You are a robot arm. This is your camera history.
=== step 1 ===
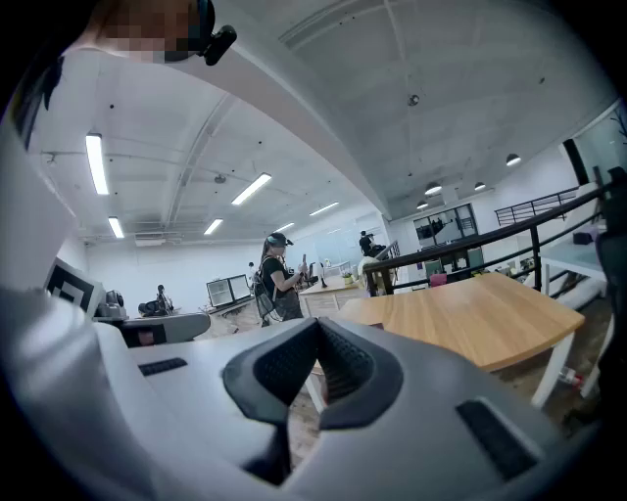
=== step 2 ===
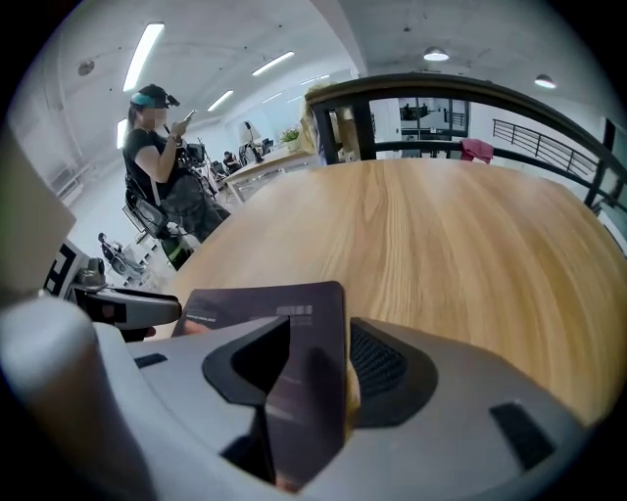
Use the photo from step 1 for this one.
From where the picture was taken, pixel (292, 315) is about 1.3 m away.
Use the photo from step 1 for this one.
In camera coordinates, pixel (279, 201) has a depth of 5.2 m.
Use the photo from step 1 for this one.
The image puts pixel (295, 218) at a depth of 6.8 m.
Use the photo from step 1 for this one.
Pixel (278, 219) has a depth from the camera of 6.9 m.
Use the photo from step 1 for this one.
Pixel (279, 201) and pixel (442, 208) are 6.9 m apart.
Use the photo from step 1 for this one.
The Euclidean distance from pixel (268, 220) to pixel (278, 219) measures 0.5 m.
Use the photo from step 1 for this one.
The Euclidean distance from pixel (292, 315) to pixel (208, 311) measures 1.8 m.
